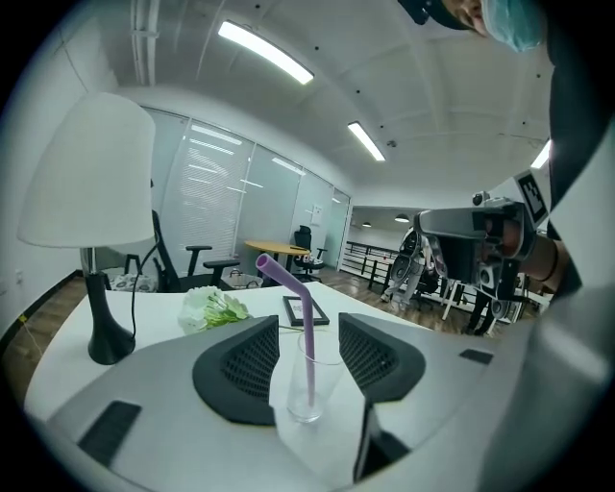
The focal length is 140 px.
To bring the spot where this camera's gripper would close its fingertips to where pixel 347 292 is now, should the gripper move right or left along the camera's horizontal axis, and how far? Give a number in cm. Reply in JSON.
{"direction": "right", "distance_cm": 75.0}

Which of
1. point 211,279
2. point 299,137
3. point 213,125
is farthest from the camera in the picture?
point 299,137

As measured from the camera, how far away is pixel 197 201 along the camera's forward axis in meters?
1.69

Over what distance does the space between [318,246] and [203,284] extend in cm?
277.8

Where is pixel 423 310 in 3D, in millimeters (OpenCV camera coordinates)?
(2085, 1194, 2102)

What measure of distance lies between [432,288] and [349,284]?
1.77 metres

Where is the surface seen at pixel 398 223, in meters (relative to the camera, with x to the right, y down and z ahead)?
(3.481, -0.854, 5.079)

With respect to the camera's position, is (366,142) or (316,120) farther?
(316,120)

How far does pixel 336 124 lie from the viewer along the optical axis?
2.66 metres

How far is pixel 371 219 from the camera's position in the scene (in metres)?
5.75

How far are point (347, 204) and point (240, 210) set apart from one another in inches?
121.00

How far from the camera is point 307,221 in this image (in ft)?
10.33

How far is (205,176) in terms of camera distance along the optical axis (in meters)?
1.69

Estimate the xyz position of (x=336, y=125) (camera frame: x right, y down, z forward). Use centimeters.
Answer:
(63.7, -271.6, 269.7)

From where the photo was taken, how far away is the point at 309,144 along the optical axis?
2.79 m

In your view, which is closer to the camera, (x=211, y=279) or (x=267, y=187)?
(x=211, y=279)

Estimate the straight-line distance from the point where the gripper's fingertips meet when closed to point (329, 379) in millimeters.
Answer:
89

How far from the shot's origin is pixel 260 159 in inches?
86.06

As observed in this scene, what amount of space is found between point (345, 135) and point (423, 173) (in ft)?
7.11

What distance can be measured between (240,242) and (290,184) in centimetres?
142.9

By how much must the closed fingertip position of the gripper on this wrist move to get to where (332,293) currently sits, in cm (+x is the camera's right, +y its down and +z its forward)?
(10.1, 17.2, 54.2)

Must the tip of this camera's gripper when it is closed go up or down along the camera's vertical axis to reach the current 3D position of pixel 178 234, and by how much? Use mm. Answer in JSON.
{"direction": "up", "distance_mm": 196}

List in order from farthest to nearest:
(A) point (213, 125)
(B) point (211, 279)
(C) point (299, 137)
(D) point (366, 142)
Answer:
(C) point (299, 137), (D) point (366, 142), (A) point (213, 125), (B) point (211, 279)

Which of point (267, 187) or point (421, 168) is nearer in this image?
point (267, 187)

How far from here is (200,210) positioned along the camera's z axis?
5.736ft

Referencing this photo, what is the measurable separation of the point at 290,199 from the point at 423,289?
3133mm

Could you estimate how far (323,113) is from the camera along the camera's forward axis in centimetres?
241.9
